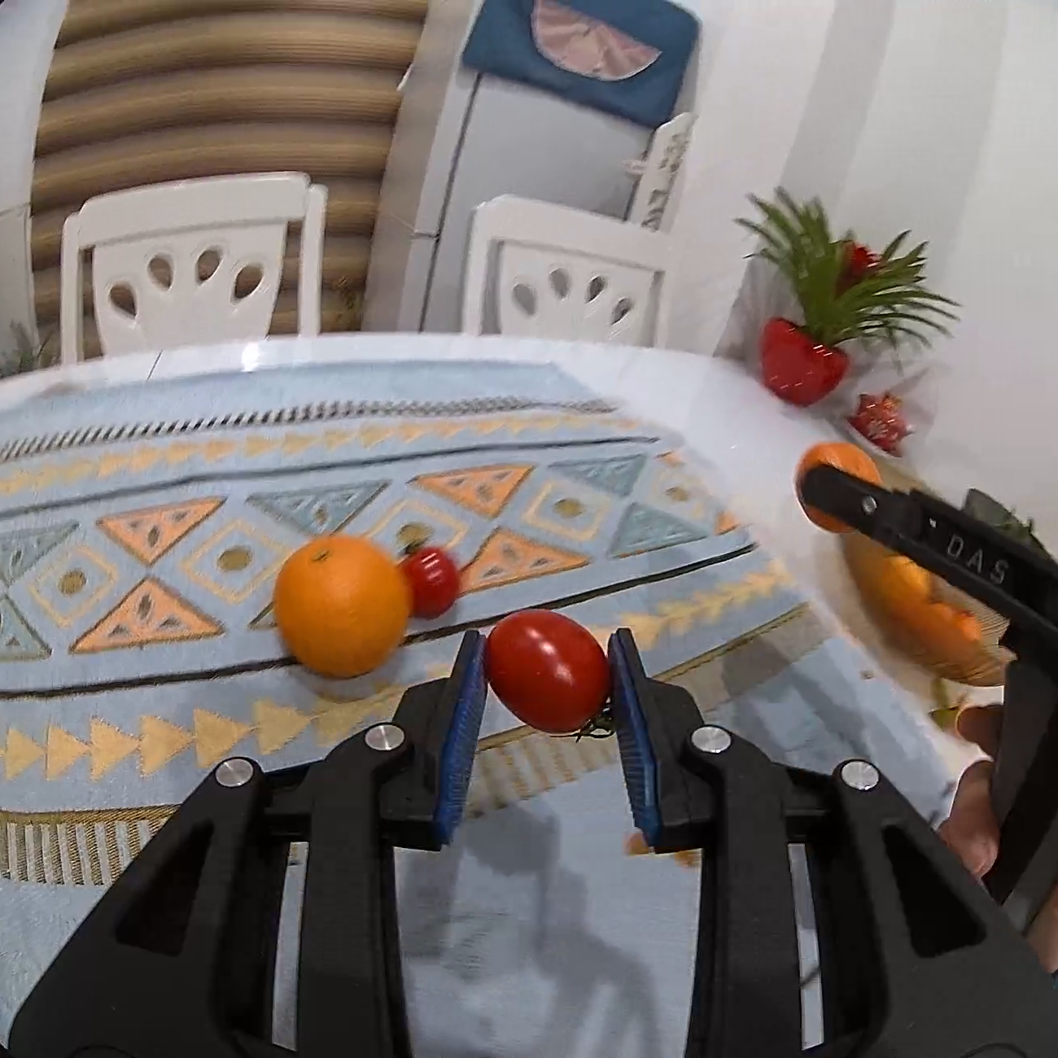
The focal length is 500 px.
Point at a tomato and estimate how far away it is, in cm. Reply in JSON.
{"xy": [549, 670], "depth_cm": 10.9}
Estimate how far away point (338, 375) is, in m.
0.409
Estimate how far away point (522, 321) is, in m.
0.689
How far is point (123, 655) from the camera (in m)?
0.164
